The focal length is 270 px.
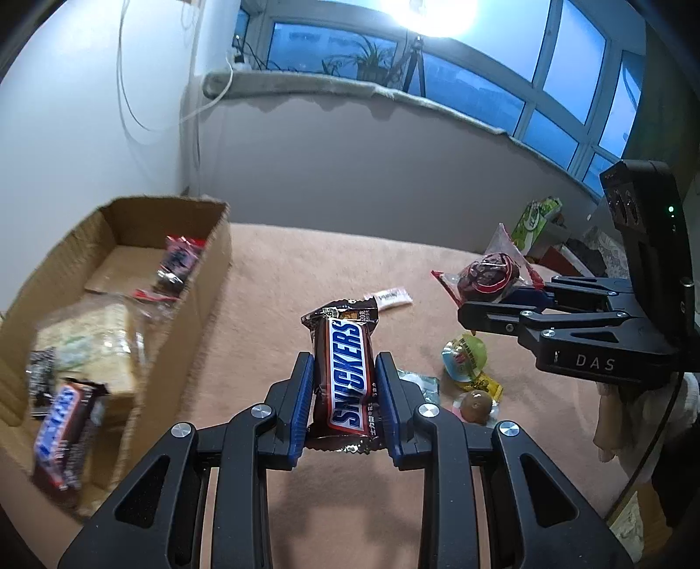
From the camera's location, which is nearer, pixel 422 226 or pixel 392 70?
pixel 392 70

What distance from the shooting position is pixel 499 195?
29.60 inches

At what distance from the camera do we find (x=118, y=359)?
0.117 metres

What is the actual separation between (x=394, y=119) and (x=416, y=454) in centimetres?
71.7

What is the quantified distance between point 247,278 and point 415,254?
8.17 inches

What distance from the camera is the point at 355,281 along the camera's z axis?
276 millimetres

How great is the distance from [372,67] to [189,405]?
1.299 meters

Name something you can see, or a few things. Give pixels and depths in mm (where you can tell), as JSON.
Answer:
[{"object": "red-edged bag", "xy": [180, 263], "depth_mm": 195}, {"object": "pale packet", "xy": [101, 342]}, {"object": "cardboard box", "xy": [210, 280], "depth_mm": 191}, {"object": "small white-pink packet", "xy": [394, 298], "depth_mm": 266}]

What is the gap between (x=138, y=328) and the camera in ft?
0.497

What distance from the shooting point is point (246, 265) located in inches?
10.20

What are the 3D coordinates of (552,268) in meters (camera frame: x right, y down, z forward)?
(0.684, -0.076, 0.691)

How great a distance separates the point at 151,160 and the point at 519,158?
3.311 feet

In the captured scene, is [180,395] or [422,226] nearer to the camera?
[180,395]

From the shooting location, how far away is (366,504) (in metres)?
0.128

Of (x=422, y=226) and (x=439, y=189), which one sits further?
(x=422, y=226)

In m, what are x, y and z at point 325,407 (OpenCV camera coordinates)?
(-0.008, 0.048, 0.102)

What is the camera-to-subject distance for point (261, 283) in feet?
0.807

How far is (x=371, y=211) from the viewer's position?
2.514ft
